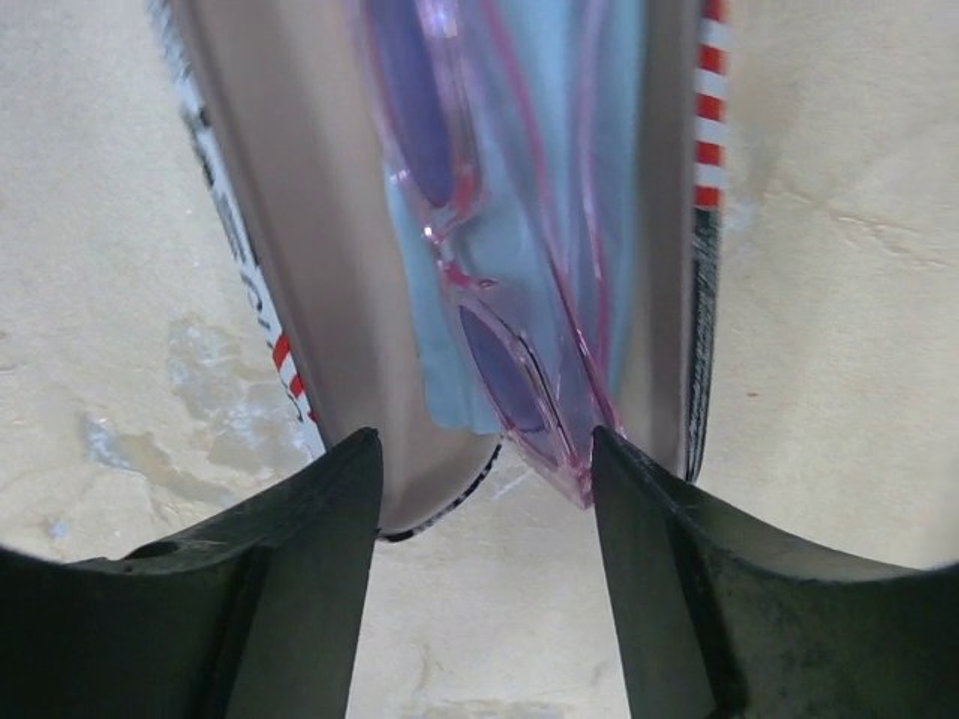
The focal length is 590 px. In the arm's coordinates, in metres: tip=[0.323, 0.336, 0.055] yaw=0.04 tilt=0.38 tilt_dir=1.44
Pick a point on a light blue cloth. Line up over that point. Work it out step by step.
Light blue cloth: at (498, 250)
Spot straight below the gripper: (480, 386)
Gap right in the picture ≈ 0.006 m
Gap up in the picture ≈ 0.039 m
Picture right, in the arm's axes = (cos(yaw), sin(yaw)) = (cos(0.04), sin(0.04)) = (0.999, 0.040)
Picture up, in the arm's axes = (-sin(yaw), cos(yaw)) = (-0.040, 0.999)
Move = gap right × picture right + gap up × picture up = 0.006 × (0.999, 0.040) + 0.039 × (-0.040, 0.999) = (0.004, 0.039) m
Target = tip + move = (0.323, 0.336) + (0.004, 0.039) = (0.327, 0.375) m
Distance to move = √(0.004² + 0.039²) = 0.039 m
Lined up before moving (within 0.02 m)? 0.039 ≥ 0.02, so no
